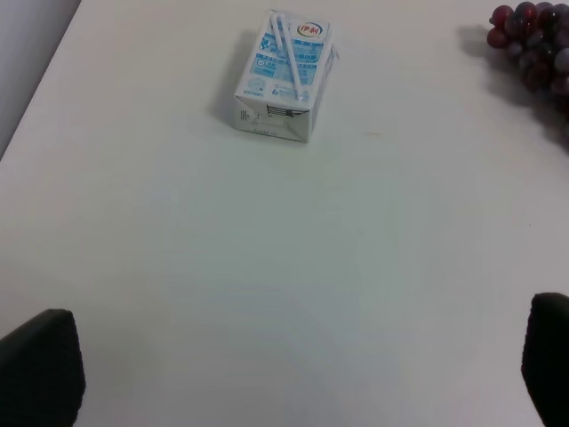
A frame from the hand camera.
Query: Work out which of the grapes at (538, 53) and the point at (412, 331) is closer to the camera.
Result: The point at (412, 331) is nearer the lens.
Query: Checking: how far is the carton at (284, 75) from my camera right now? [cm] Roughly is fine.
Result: That's 43 cm.
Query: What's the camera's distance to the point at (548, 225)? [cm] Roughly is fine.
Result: Around 42 cm.
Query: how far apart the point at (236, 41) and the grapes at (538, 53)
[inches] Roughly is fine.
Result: 10 in
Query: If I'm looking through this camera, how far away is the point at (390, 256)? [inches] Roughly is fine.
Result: I'd say 16 in.
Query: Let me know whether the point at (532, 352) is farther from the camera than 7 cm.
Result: Yes
